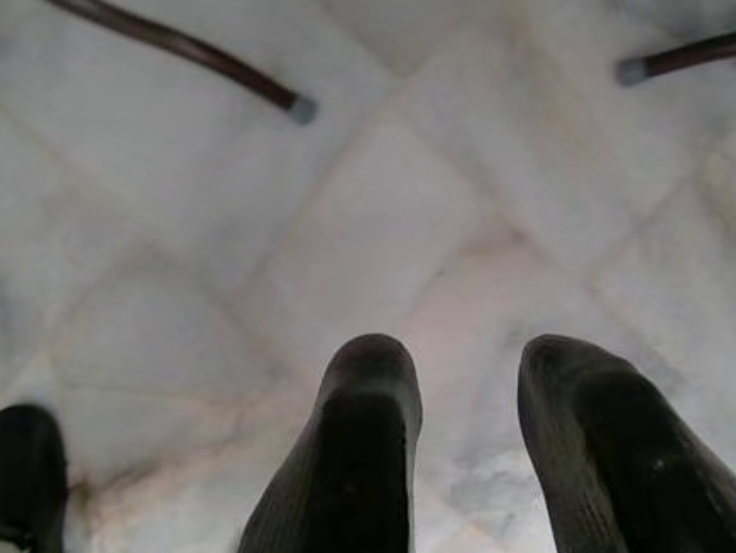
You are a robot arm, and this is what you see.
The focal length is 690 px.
i need the depth for pixel [694, 408]
[centimetres]
67.1cm from the camera.

How far from the camera would you say pixel [401, 256] is? [centimetres]
That's 69.6cm.

What depth does the camera see pixel [217, 437] at? [centimetres]
The depth is 66.4cm.

How far away from the viewer does pixel [247, 244] sit? [centimetres]
Estimated at 69.6cm.

What's the distance from my viewpoint to pixel [236, 207]? [centimetres]
Its depth is about 70.2cm.

Can you tell if pixel [263, 273] is more than 30cm away from the camera?
yes

